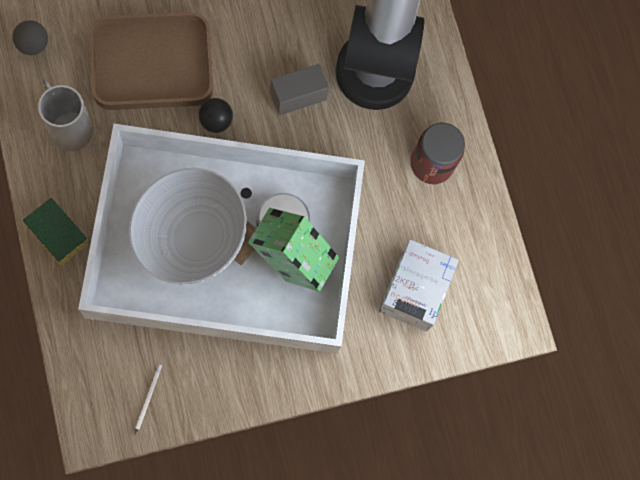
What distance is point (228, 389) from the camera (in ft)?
5.56

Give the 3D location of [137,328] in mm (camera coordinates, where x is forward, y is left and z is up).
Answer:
(1707, 287, -139)

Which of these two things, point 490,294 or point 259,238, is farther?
point 490,294

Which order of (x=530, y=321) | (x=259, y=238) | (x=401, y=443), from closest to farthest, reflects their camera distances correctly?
1. (x=259, y=238)
2. (x=530, y=321)
3. (x=401, y=443)

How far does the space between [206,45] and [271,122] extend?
17.4cm

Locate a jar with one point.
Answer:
(437, 153)

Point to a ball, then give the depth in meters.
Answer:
[215,115], 1.747 meters

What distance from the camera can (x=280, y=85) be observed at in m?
1.77

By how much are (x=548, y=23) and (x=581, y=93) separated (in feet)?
0.67

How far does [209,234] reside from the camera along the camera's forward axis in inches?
66.78

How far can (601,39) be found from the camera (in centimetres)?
280.6

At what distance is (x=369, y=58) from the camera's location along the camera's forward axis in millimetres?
1689

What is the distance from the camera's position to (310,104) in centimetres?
181.7

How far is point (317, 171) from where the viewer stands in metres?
1.78

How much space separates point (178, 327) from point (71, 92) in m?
0.40

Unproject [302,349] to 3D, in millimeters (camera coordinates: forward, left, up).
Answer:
(1718, 28, -173)

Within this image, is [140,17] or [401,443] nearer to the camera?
[140,17]

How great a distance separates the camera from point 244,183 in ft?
5.83

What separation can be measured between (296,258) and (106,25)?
0.55 meters
